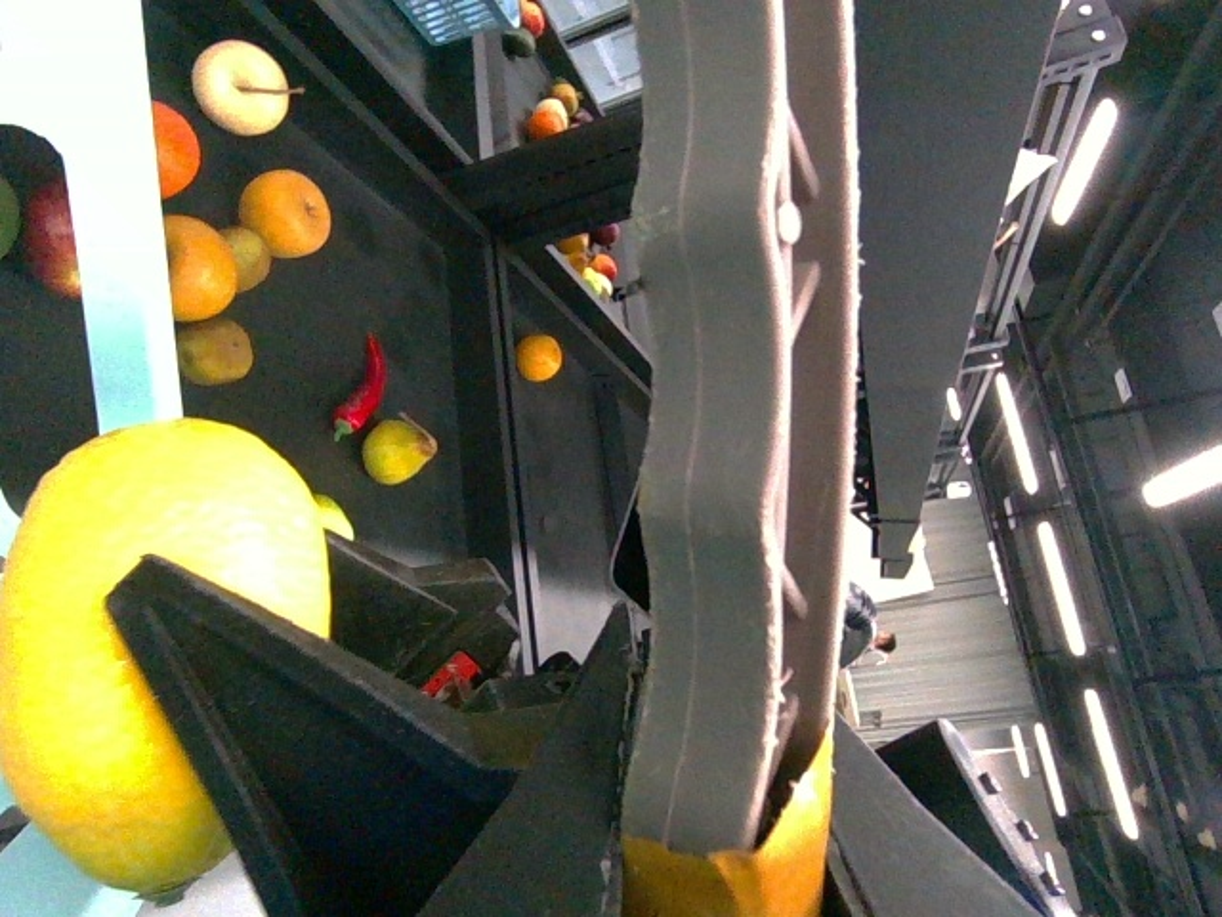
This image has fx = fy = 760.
Would you mind estimating how wide the lemon at pixel [396, 447] is? A rough figure will do.

72 mm

I'd like to know the distance between the lemon at pixel [396, 447] and the red chili at pixel [363, 402]. A rough figure will do.

60 mm

